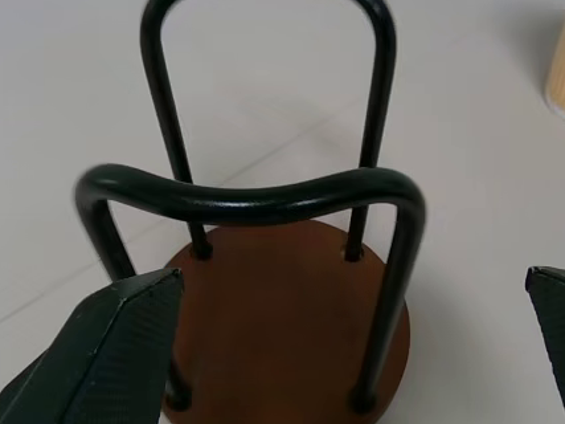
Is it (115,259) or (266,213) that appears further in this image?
(115,259)

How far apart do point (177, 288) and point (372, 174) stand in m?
0.043

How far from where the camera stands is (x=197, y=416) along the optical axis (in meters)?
0.174

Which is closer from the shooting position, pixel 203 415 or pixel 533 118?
pixel 203 415

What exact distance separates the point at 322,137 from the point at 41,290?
157 millimetres

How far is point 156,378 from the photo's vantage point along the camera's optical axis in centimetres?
8.8

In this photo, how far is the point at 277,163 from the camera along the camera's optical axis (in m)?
0.273

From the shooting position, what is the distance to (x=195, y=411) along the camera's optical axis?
17.5 cm

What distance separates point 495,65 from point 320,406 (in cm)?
24.6

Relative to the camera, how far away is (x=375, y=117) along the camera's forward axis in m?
0.165

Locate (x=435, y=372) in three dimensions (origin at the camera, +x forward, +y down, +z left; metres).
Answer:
(0.188, 0.060, -0.057)

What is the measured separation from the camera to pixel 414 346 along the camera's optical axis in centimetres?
19.6

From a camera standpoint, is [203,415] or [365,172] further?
[203,415]

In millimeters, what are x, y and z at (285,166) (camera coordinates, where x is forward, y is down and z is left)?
(271, -23, -2)

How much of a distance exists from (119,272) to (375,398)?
9.9 cm

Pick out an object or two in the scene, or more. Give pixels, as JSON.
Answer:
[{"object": "holder", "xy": [285, 369]}]

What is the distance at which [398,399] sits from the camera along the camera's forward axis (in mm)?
185

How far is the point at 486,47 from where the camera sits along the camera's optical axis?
13.16 inches
